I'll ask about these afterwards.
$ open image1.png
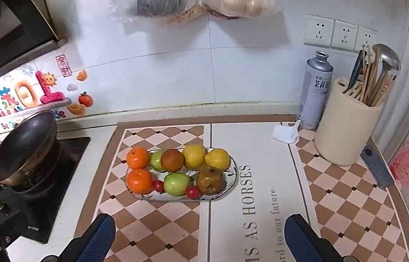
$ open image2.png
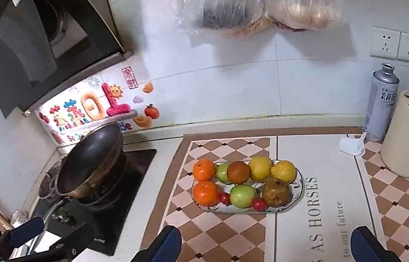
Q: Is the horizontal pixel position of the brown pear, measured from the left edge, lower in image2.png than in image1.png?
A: no
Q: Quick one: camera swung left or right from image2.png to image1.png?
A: right
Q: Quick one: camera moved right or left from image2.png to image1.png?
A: right
